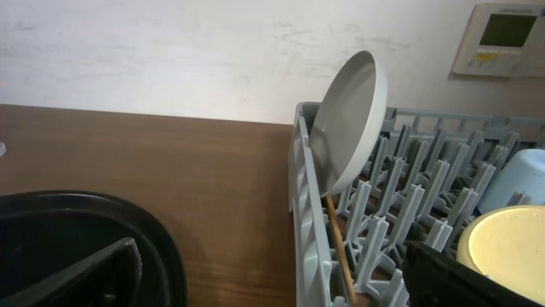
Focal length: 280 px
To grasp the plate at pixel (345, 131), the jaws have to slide right.
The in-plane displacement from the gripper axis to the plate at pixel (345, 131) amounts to 94 millimeters to the right and 51 millimeters down.
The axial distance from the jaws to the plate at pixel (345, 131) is 262 millimeters.
